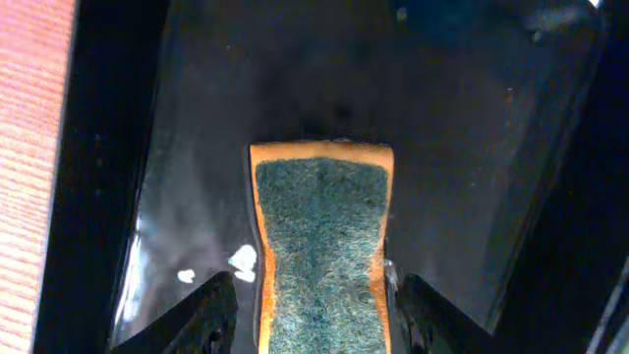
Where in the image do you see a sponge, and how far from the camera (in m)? (323,236), 0.111m
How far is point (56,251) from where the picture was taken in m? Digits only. 0.105
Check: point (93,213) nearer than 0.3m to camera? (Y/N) Y
